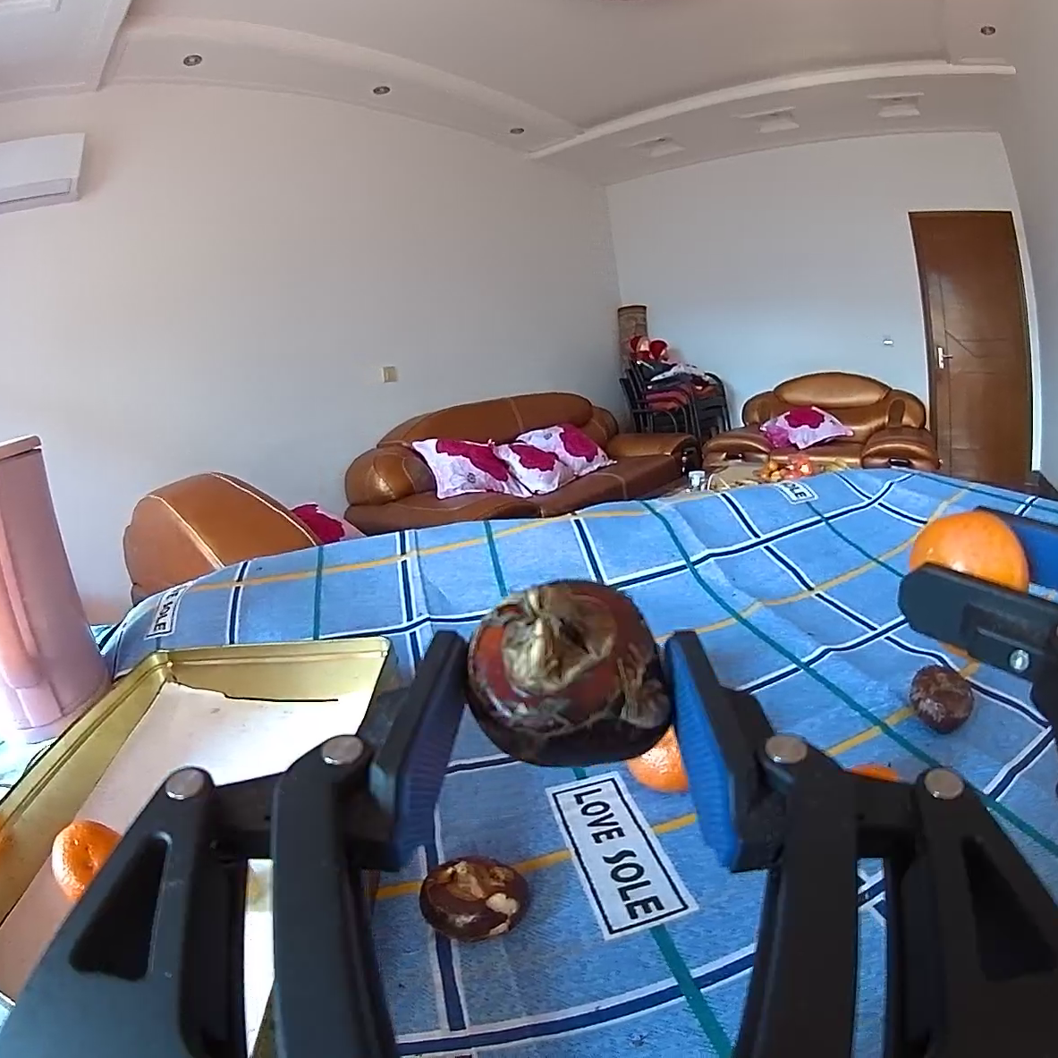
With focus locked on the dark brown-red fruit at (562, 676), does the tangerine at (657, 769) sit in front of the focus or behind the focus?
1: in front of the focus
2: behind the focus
2
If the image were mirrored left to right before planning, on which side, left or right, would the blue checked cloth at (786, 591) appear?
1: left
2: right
1
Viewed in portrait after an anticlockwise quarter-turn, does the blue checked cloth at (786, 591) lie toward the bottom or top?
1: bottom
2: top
2
